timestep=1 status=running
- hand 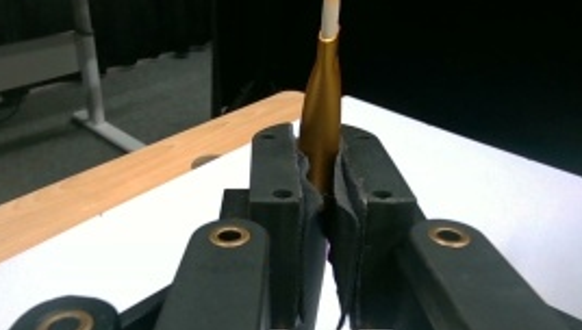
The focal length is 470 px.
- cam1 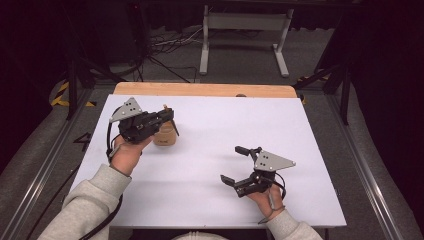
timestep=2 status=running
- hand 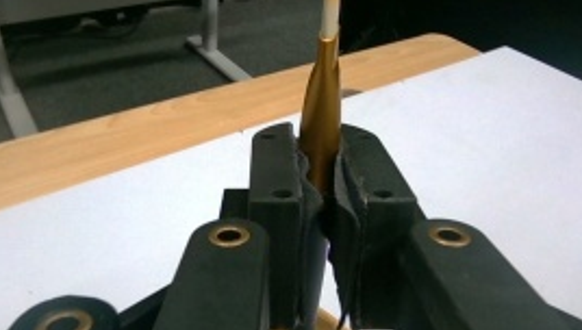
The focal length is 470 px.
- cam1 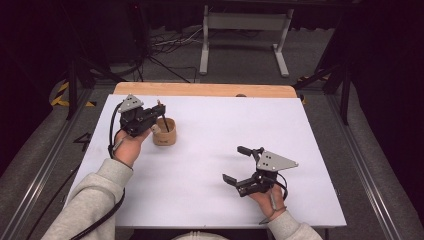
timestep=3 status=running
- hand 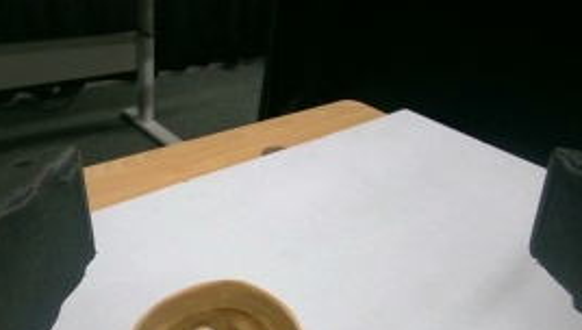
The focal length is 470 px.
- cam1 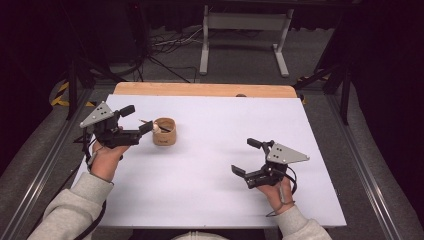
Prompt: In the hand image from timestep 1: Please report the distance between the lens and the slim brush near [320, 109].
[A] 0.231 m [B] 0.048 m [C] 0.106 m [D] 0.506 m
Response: [C]

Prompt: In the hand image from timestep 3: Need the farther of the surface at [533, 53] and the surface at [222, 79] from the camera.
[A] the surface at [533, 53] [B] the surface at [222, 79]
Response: [B]

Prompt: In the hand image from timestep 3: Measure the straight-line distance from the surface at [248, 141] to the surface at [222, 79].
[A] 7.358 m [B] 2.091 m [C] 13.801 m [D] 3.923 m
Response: [B]

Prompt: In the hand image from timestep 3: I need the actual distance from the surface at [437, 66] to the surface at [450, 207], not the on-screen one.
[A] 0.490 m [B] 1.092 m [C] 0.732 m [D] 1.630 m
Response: [C]

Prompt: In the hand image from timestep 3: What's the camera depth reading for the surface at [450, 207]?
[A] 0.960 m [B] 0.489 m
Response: [B]

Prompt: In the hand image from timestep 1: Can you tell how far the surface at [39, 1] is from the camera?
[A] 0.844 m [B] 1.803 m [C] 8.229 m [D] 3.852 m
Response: [B]

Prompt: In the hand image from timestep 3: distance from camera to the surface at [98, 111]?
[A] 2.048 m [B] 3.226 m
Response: [A]

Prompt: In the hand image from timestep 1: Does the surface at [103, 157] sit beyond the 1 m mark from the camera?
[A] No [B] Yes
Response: [B]

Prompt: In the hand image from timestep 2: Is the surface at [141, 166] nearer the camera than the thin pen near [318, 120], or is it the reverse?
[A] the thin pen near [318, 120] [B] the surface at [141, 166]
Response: [A]

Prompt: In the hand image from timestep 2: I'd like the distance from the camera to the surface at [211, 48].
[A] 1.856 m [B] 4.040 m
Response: [A]

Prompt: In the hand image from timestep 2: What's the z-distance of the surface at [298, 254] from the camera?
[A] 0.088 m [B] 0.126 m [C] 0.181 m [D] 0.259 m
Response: [A]

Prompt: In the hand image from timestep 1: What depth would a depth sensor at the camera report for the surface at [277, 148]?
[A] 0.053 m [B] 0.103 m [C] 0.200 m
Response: [B]

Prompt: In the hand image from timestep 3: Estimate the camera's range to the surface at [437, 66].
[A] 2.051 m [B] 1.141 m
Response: [B]

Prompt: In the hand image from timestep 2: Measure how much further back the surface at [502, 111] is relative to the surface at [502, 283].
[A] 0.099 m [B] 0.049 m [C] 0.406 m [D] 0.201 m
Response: [C]

